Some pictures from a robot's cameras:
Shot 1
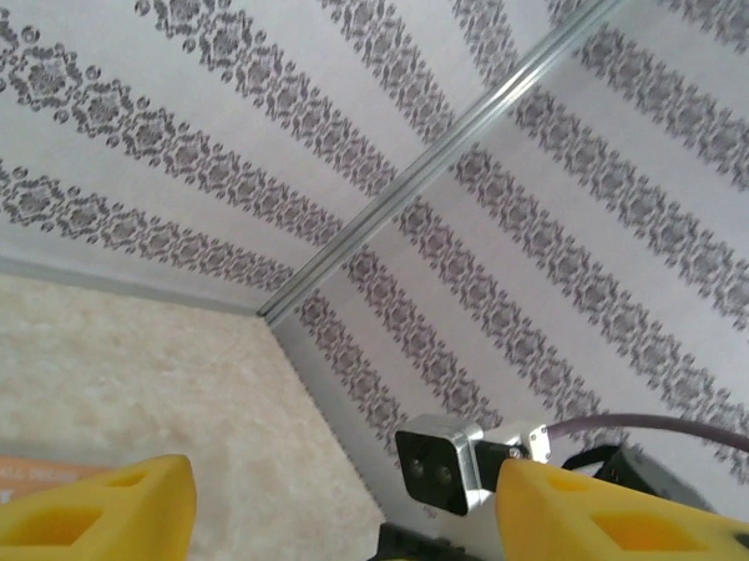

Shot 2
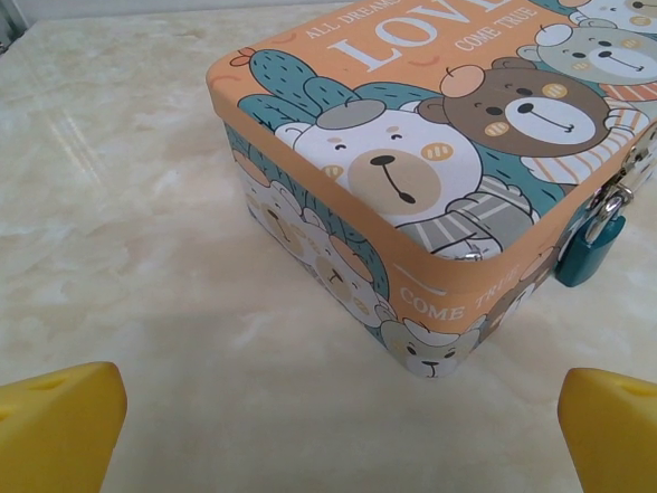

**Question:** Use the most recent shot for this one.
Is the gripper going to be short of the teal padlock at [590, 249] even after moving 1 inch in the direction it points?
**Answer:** Yes

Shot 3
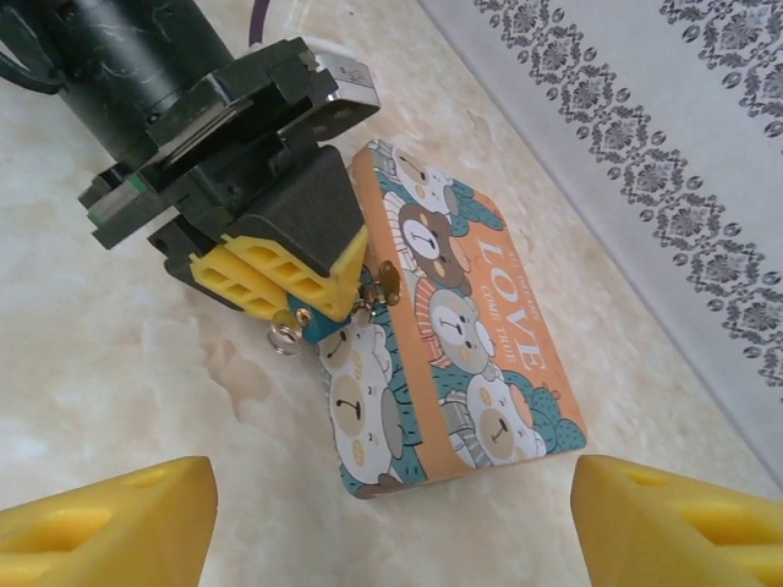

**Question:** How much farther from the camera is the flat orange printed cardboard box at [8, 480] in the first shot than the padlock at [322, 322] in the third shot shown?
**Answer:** 4.4 inches

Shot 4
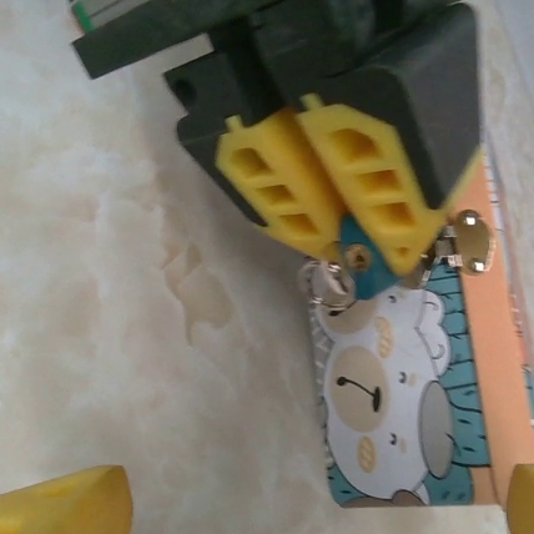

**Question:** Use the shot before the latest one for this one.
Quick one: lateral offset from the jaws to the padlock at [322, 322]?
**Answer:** 1.2 inches left

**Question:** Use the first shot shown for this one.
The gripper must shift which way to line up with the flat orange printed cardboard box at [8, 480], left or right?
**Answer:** Left

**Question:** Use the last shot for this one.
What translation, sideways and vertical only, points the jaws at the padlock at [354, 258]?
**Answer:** 0.4 inches right and 0.9 inches up

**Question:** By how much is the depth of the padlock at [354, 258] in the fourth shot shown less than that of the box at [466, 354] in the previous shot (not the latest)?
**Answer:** 3.4 inches

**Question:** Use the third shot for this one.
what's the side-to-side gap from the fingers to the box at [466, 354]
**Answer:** 1.4 inches right

